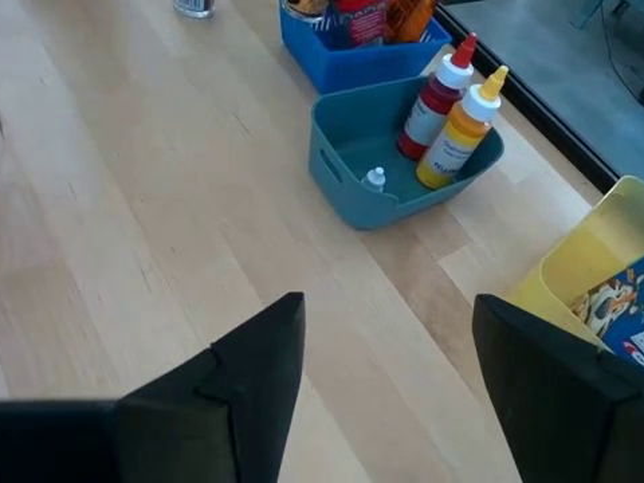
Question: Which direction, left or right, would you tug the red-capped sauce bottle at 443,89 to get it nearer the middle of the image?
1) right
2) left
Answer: 2) left

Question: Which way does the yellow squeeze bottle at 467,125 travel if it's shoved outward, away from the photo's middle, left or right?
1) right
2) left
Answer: 1) right

